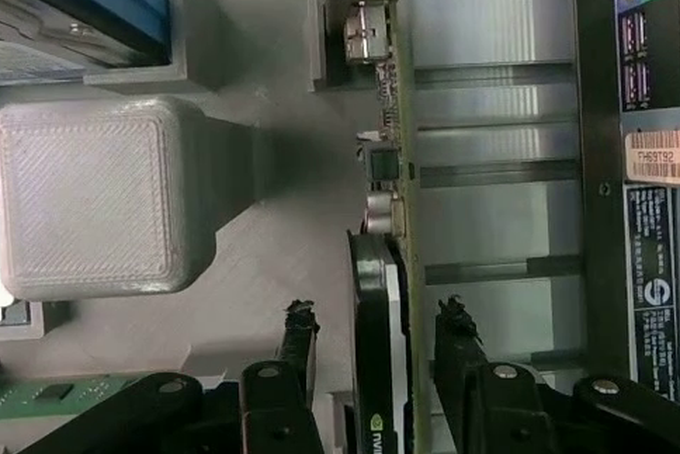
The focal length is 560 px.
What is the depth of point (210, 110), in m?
0.215
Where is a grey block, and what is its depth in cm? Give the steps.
Location: (100, 197)
Endpoints: (123, 98), (137, 296)
Size in pixels = √((137 - 123)² + (296 - 98)²) = 198 px
True size ≈ 2.8 cm
Distance = focal length × true size / size in pixels = 560 × 2.8 / 198 = 7.9 cm
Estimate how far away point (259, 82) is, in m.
0.215
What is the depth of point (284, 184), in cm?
21.7
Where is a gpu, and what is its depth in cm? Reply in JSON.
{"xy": [389, 167], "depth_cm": 14.2}
